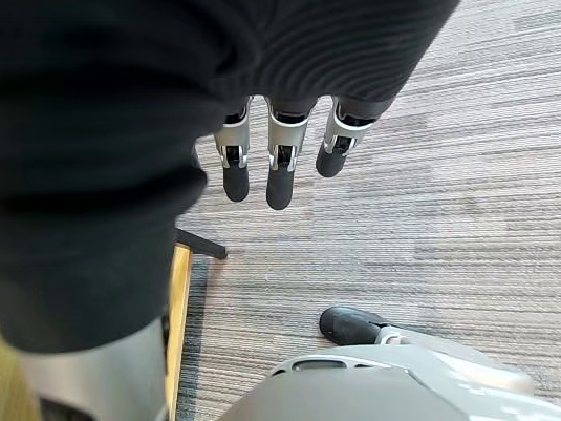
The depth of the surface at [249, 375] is 583 mm.
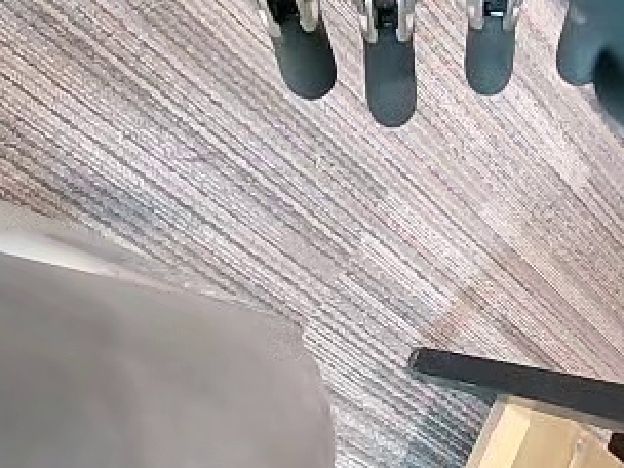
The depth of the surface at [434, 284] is 551 mm.
